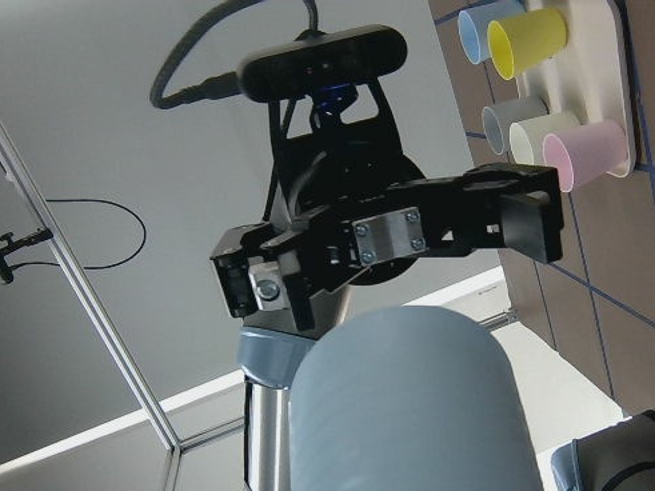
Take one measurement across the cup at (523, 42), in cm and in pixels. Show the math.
Real size: about 10.1 cm
Endpoints: (491, 53), (566, 28)
Size in pixels = sqrt((566 - 491)^2 + (53 - 28)^2) = 79 px
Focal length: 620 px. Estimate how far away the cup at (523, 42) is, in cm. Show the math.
Depth = focal length * real size / size in pixels = 620 * 10.1 / 79 = 79.3 cm
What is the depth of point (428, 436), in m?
0.14
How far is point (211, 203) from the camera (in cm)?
214.2
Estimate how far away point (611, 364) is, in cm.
110.4
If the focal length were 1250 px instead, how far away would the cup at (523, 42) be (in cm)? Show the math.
Depth = focal length * real size / size in pixels = 1250 * 10.1 / 79 = 159.8 cm
